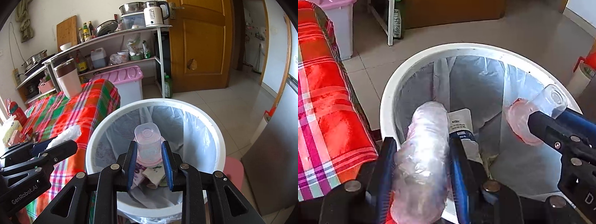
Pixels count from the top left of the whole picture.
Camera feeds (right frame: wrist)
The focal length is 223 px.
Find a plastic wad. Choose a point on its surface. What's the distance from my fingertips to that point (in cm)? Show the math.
Where the fingertips would meet: pixel (420, 144), depth ≈ 13.1 cm
Plastic wad: pixel (422, 162), depth ≈ 9.7 cm
Ahead = object depth - fingertip depth = 9.7 - 13.1 = -3.4 cm
Right of the fingertips ≈ 0.1 cm
Down from the fingertips ≈ 0.0 cm
Total distance = √(ahead² + right² + down²) = √((-3.4)² + 0.1² + 0.0²) = 3.4 cm
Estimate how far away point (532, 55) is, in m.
1.286
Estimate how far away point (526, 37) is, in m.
1.446
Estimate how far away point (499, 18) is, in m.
1.580
